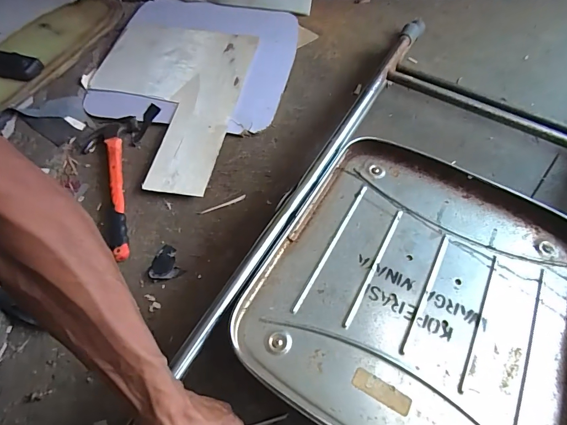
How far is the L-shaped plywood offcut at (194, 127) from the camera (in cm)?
69.0
